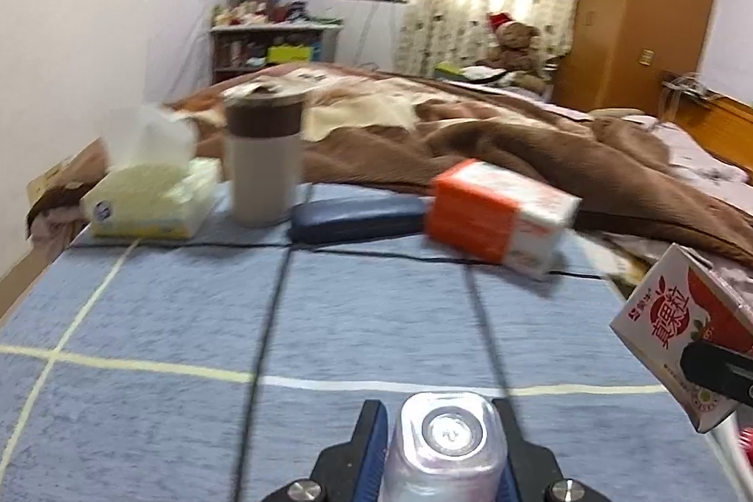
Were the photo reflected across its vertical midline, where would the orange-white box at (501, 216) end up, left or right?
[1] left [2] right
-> 1
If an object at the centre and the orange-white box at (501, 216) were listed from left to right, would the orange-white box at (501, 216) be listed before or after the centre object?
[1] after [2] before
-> 1
